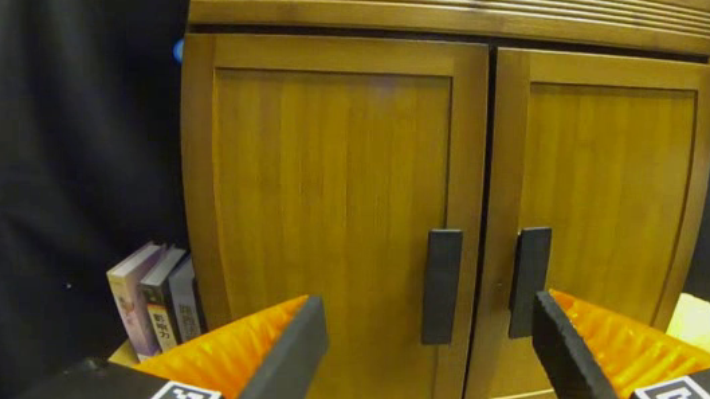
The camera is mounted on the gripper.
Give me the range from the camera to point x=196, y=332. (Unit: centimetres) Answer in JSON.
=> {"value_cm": 61.1}
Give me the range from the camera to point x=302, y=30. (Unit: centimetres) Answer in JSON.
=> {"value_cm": 35.0}
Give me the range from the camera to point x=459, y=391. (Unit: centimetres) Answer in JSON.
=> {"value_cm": 49.9}
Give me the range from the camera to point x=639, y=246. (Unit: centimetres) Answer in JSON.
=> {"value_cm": 42.1}
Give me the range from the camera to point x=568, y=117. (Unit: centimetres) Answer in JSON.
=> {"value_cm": 37.0}
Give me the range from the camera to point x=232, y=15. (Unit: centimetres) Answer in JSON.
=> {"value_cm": 33.5}
